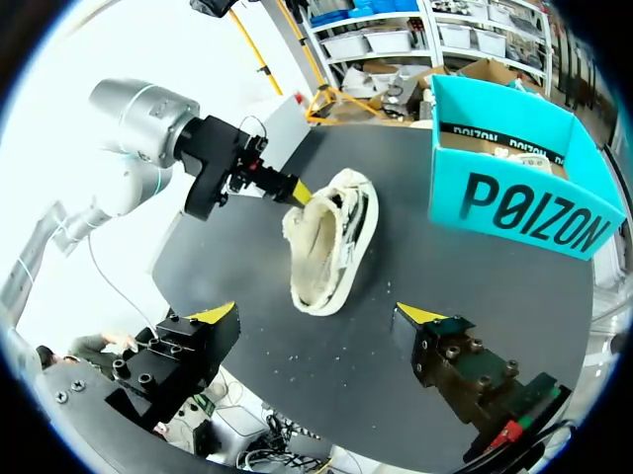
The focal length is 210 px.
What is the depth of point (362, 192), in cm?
33.5
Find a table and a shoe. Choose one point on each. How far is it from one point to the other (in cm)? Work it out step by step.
Table: at (318, 348), depth ≈ 28.3 cm
Shoe: at (342, 267), depth ≈ 28.9 cm
Difference across the image ≈ 13.0 cm
Depth difference = 28.9 - 28.3 = 0.6 cm
Total distance = sqrt(difference across the image^2 + depth difference^2) = sqrt(13.0^2 + 0.6^2) = 13.0 cm
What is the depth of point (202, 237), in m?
0.54
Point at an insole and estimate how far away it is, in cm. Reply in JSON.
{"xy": [314, 237], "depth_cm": 32.0}
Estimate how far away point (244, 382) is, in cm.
28.7
